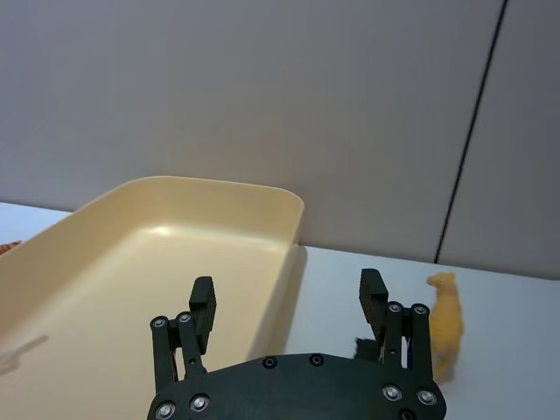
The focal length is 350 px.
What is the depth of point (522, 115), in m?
0.375
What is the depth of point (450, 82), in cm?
37.5
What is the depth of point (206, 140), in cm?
45.7
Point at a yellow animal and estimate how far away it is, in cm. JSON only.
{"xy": [446, 315], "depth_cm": 29.8}
